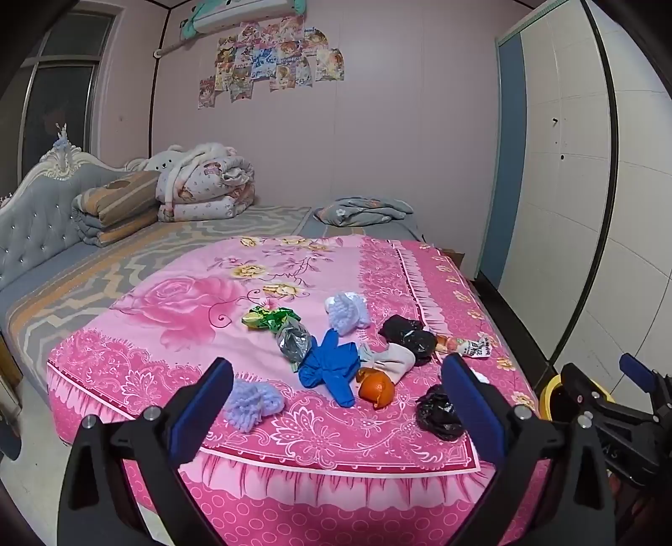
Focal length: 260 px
> Could you work out the distance between the spot at column 271, row 285 and the spot at column 432, row 406? In cm, please. Roughly is fine.
46
> Which is nearer in depth, the spot at column 246, row 97 or the spot at column 531, row 392?
spot at column 531, row 392
> Which one is less deep in the scene, the spot at column 369, row 354 or the spot at column 251, row 287?
spot at column 369, row 354
> Could you tell me how far apart the spot at column 246, row 97 and the spot at column 369, row 354 really are? In cm, please. Roughly is fine.
209
> Judge whether the spot at column 432, row 406 lies more than 40 cm away from the camera. Write 1 for yes and 0 for no.
0
> The spot at column 271, row 285 is how far from the camera? In cm, please. Roughly is fine.
60
